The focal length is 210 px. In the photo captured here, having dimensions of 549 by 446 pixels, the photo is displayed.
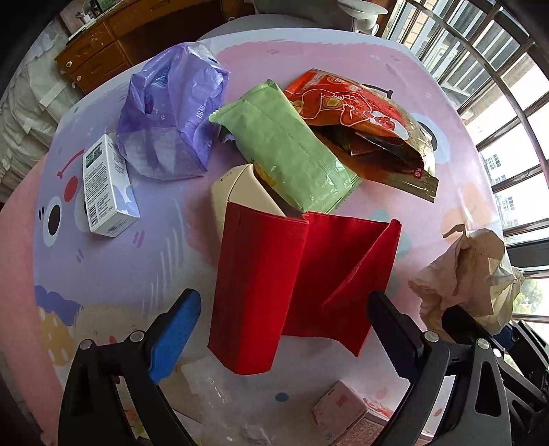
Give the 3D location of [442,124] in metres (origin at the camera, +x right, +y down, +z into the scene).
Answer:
(0.230, -0.159, 0.204)

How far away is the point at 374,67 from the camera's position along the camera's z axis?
21.6 cm

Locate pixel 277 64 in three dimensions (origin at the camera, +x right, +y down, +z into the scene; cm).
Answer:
(-0.5, -21.8, 20.5)

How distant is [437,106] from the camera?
8.30 inches

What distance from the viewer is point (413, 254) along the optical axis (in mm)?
174

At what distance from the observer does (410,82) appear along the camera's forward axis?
21.7 centimetres

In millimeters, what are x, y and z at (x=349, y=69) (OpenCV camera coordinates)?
(92, -225, 210)

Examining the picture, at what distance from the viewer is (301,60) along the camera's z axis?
209 millimetres

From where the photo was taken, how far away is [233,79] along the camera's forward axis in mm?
197

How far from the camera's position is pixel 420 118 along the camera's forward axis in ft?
0.664

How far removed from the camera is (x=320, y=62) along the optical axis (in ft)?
0.689

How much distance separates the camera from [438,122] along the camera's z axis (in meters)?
0.204
